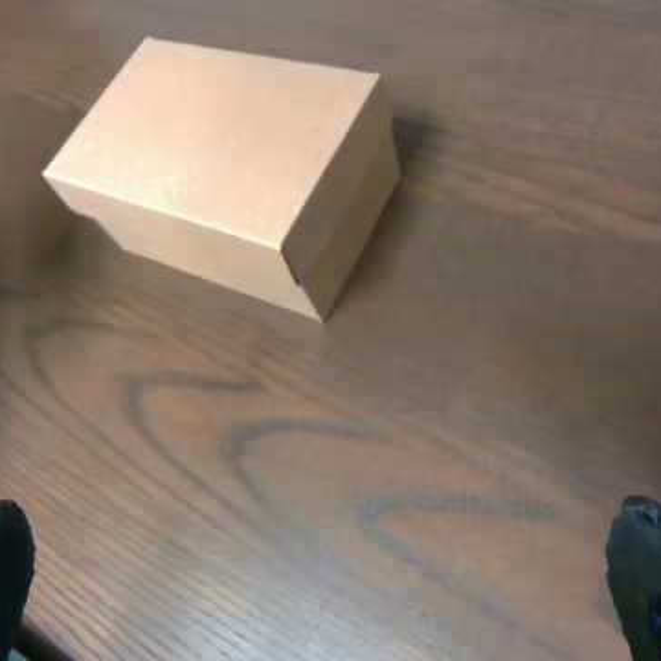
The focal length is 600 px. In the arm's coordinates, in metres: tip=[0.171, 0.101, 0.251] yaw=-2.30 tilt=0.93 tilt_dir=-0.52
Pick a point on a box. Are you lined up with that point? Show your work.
Box: pixel (223, 162)
Where the gripper would land if lowered straight down: (444, 610)
Error right in the picture ≈ -0.102 m
Error up in the picture ≈ 0.242 m
Picture right, in the arm's axes = (cos(yaw), sin(yaw)) = (cos(-2.30), sin(-2.30)) = (-0.666, -0.746)
Picture up, in the arm's axes = (-sin(yaw), cos(yaw)) = (0.746, -0.666)
Move = error right × picture right + error up × picture up = -0.102 × (-0.666, -0.746) + 0.242 × (0.746, -0.666) = (0.248, -0.085) m
New position = tip + move = (0.171, 0.101) + (0.248, -0.085) = (0.419, 0.016) m
Length of the move = √(0.248² + (-0.085)²) = 0.262 m
Lined up (within 0.02 m)? 0.262 ≥ 0.02, so no
